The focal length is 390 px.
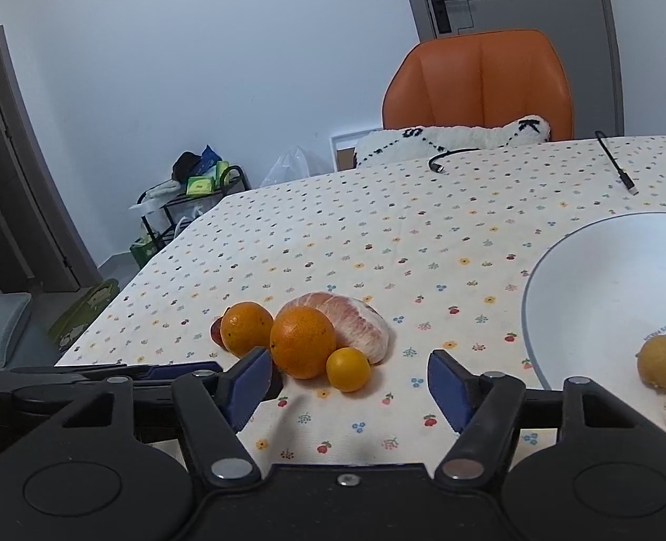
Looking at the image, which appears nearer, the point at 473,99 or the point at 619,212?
the point at 619,212

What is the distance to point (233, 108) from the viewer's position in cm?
180.3

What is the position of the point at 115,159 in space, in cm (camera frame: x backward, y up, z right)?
(-213.9, 68.5, -137.6)

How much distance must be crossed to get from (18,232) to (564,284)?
3.534m

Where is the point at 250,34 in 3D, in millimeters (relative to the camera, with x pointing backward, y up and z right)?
(-1572, 1097, -396)

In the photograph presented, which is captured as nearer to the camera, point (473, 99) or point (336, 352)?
point (336, 352)

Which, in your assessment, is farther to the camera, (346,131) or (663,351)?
(346,131)

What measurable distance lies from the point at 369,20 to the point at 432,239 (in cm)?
150.7

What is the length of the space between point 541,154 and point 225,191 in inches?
63.71

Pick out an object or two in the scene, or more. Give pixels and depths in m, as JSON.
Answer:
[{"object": "white bowl", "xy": [601, 256], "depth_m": 0.208}, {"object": "brownish round fruit", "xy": [660, 362], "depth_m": 0.135}]

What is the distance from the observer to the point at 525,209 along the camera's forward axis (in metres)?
0.329

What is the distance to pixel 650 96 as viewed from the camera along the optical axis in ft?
3.318

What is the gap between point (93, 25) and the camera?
165.4 centimetres

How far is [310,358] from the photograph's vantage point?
0.221 meters

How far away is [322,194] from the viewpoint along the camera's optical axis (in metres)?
0.511

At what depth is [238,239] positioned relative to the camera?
46.1 cm

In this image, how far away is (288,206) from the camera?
50.9 cm

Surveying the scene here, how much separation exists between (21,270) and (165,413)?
3.811m
